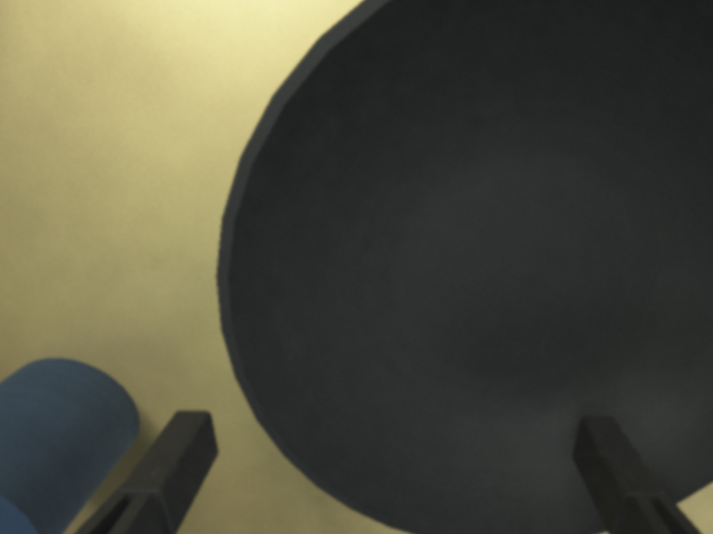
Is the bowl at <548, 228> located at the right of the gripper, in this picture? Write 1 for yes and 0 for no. 1
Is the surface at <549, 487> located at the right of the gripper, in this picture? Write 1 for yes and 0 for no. 1
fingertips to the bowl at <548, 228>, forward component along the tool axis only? Approx. 4.0cm.
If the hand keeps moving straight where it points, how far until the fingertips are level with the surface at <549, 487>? Approx. 2.0cm.
